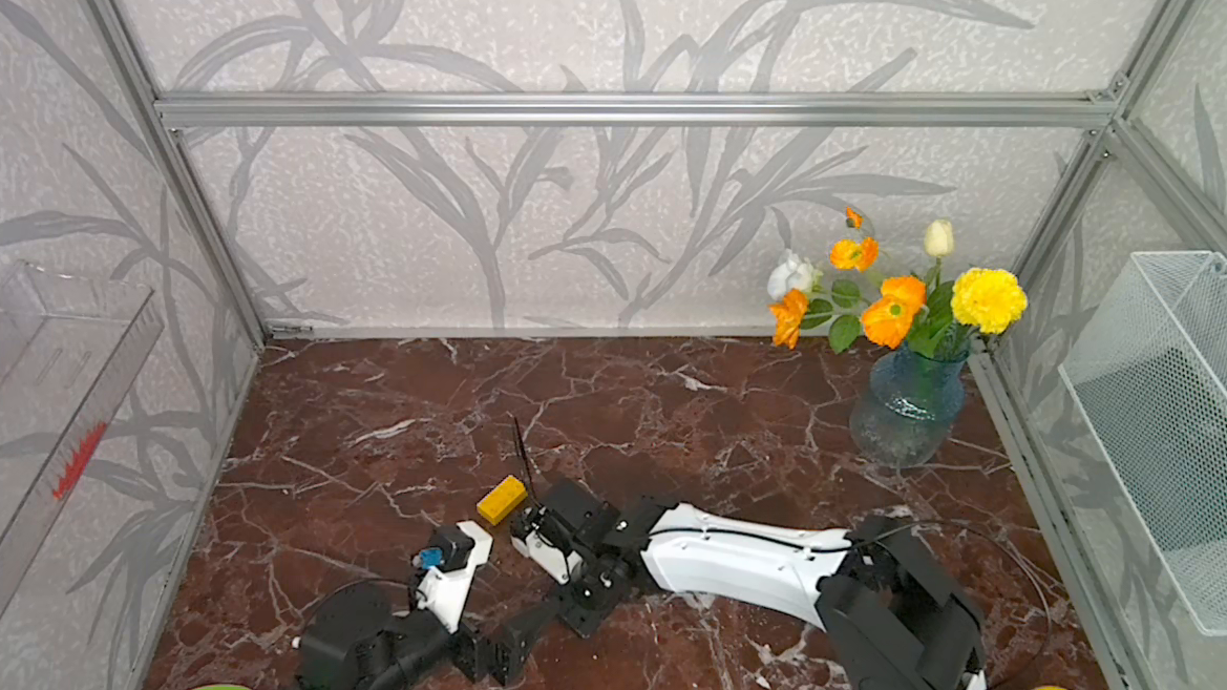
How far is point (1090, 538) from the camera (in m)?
1.06
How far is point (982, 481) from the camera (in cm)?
106.6
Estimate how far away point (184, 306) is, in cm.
107.4
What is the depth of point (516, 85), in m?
0.96
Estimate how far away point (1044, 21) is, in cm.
90.2
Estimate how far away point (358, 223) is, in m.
1.12
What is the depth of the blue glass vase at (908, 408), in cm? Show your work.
Edges: (856, 401), (959, 415)
Actual span ≈ 12.8 cm
Span in the image = √((959 − 856)² + (415 − 401)²) = 104 px
Focal length ≈ 770 px
Depth = focal length × actual span ÷ span in the image = 770 × 12.8 ÷ 104 = 94.8 cm
